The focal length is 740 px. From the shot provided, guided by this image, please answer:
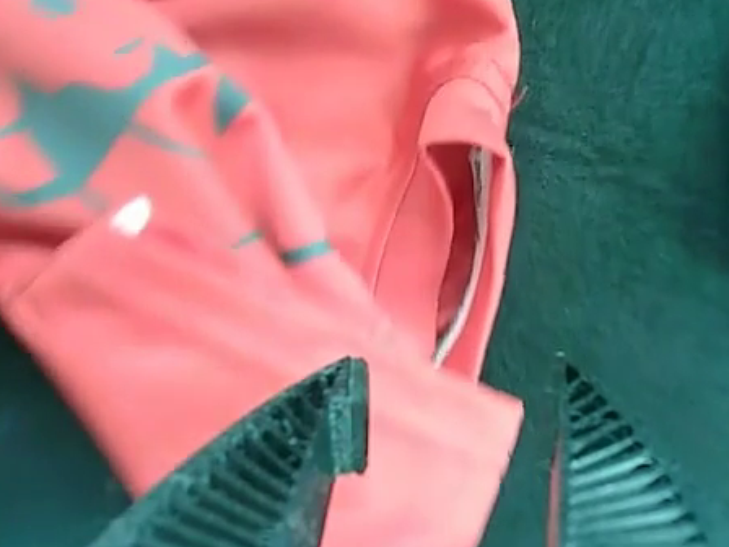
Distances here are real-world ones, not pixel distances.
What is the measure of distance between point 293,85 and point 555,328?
10.0 cm

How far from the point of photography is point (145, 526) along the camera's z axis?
0.299 feet

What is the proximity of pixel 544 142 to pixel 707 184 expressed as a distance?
4.8cm

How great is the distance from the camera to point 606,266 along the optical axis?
211 mm

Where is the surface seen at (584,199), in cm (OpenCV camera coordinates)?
(6.3, -2.1, 21.0)

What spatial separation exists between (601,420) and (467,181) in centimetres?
10.0

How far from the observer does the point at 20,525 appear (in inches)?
8.44

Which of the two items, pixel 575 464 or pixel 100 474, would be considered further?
pixel 100 474

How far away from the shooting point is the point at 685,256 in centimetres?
21.1

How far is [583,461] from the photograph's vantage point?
0.332 feet

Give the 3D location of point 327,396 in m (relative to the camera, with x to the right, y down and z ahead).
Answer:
(-0.006, 0.020, 0.121)

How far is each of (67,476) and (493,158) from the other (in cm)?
14.8

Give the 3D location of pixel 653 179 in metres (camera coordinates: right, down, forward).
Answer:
(0.083, -0.027, 0.210)

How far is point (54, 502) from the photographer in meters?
0.21

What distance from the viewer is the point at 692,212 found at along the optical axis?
8.29 inches

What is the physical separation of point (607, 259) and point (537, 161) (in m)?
0.04

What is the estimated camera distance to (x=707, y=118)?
0.21 meters

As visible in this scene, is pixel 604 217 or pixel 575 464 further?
pixel 604 217

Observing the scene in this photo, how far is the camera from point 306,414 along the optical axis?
11.7cm

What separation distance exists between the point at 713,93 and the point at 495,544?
14.4cm

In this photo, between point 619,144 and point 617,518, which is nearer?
point 617,518
